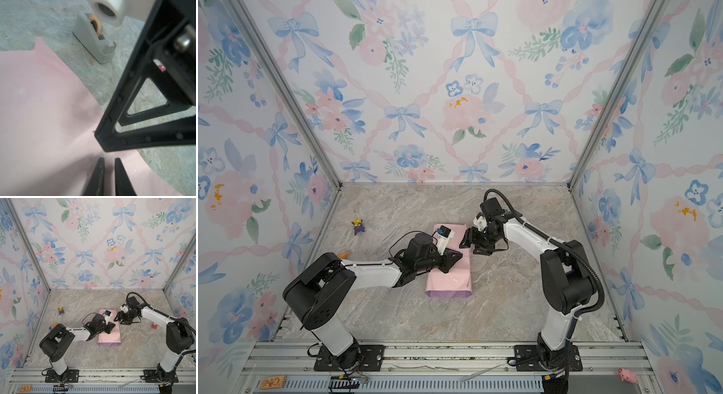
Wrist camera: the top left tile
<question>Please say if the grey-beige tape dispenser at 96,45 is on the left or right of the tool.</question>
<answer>left</answer>
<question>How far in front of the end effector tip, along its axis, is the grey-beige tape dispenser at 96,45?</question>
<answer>about 21.7 cm</answer>
